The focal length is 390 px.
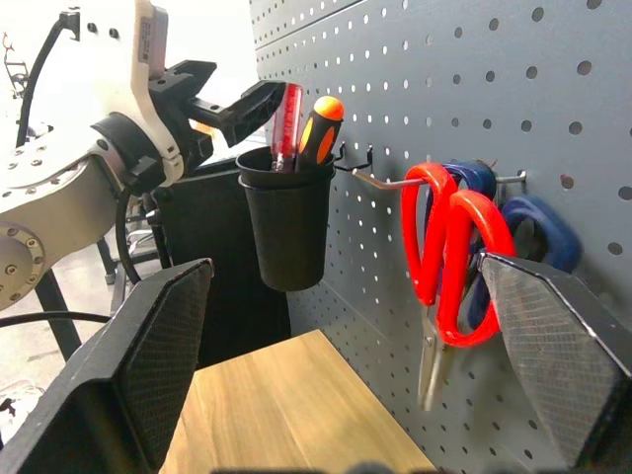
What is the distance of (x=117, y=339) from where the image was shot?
6.6 centimetres

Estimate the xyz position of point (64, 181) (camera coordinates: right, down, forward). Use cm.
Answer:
(-13.3, -3.0, 20.8)

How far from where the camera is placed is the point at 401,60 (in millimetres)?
269

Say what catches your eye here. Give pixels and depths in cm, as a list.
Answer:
- black plastic cup [287,222]: 30.7 cm

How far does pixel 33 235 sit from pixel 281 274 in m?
0.182

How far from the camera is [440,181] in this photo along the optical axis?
0.195 meters

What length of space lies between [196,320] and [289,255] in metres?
0.231

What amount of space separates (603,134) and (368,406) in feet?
1.173

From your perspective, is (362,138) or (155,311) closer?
(155,311)

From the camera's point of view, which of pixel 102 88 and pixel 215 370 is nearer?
pixel 102 88

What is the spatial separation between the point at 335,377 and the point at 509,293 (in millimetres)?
416

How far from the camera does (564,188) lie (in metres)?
0.176

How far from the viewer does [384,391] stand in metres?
0.420

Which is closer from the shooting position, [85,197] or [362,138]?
[85,197]

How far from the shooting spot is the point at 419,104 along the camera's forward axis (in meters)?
0.260

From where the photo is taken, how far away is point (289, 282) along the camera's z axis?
1.115 feet

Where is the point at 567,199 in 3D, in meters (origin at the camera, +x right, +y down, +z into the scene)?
(0.116, -0.017, 0.176)

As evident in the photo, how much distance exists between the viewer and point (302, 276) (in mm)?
337
